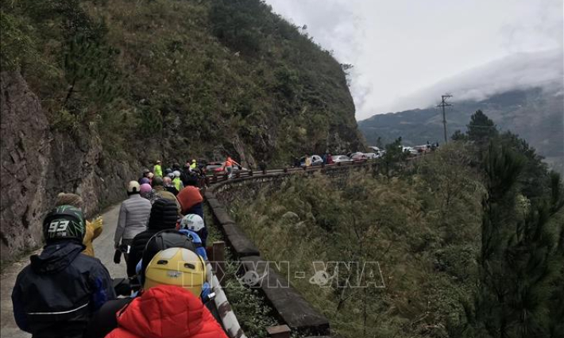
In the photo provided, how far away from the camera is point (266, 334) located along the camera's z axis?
4320mm

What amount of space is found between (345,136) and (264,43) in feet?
49.4

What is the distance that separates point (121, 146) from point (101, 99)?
18.9ft

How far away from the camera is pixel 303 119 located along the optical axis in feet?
137

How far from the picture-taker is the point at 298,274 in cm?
823

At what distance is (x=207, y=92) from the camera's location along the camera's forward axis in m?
30.2

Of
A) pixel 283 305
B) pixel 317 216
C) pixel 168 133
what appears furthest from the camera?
pixel 168 133

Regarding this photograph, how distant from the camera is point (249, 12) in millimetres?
45281

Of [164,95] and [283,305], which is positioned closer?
[283,305]

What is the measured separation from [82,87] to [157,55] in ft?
58.3

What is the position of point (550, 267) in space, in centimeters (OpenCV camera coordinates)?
(425, 156, 605)

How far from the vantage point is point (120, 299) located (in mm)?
2604

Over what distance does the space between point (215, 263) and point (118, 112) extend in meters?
17.7

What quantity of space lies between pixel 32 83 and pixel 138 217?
8.03m

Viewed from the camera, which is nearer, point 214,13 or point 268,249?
point 268,249

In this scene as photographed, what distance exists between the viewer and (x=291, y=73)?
42.4 m

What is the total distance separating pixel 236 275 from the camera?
5.93 metres

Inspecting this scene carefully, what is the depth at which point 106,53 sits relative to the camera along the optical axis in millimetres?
19562

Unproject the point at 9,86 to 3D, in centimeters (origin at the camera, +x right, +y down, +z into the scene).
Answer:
(-608, -184, 854)

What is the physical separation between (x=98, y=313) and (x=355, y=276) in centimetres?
983

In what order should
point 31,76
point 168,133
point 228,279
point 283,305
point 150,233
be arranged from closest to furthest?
point 150,233
point 283,305
point 228,279
point 31,76
point 168,133

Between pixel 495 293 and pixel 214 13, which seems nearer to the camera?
pixel 495 293

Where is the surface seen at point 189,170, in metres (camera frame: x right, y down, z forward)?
(-3.42, 0.07, 14.15)
